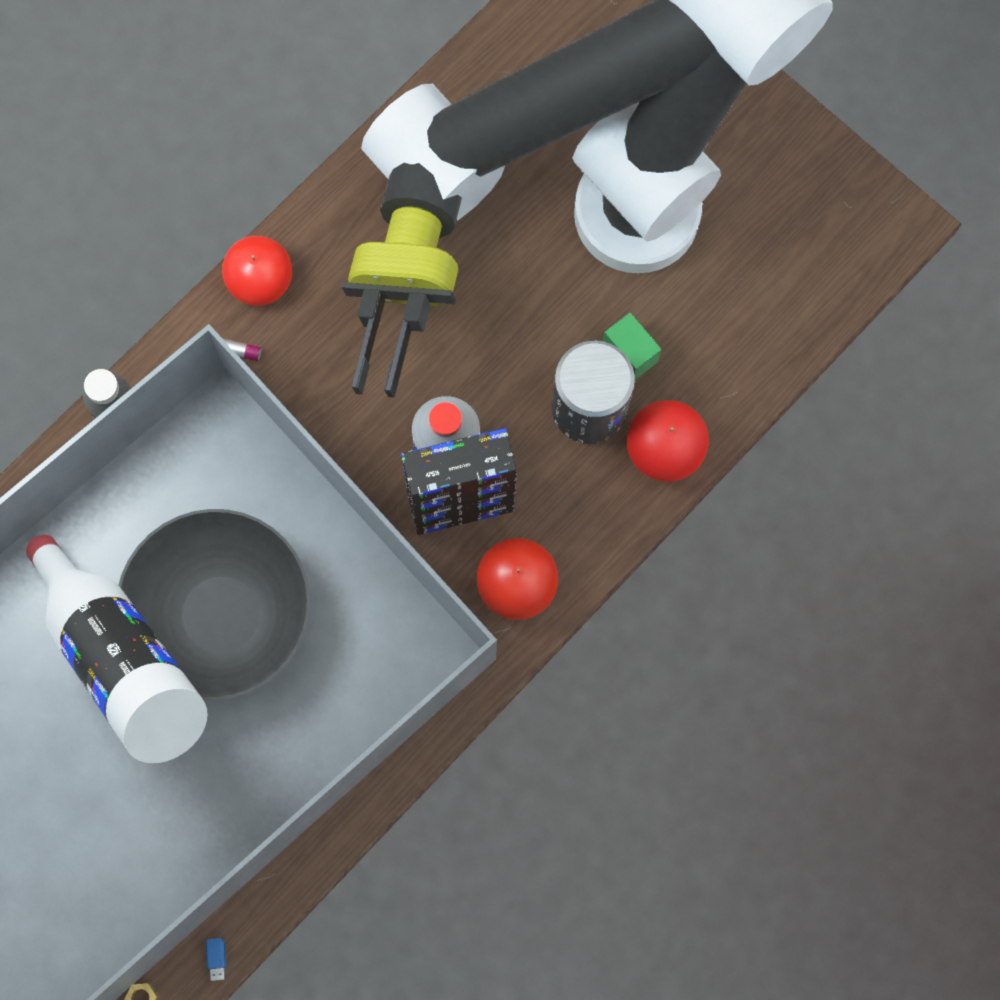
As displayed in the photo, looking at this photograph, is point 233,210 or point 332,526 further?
point 233,210

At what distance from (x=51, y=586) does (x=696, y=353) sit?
0.664m

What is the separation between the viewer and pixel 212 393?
6.627ft

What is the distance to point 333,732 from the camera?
194.7 cm

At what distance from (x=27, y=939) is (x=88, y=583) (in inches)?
13.46

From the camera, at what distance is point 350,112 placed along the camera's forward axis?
2.922 meters

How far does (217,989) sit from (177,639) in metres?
0.328

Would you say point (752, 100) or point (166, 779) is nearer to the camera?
point (166, 779)

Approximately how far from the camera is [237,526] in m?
1.946

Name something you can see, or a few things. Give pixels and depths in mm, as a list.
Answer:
- bowl (220, 598): 1970 mm
- can (592, 392): 1913 mm

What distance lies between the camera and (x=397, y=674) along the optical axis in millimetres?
1960

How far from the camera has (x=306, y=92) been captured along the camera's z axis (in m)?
2.928

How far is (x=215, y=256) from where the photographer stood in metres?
2.872

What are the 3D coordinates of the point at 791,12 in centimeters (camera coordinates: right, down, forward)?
(24.0, -40.1, 168.9)

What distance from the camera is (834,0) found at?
9.738ft

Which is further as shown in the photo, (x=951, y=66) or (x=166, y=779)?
(x=951, y=66)

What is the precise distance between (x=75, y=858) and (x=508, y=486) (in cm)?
53.3

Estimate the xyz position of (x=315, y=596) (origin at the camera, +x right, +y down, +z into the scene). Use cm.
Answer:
(-17.7, 9.3, 197.6)
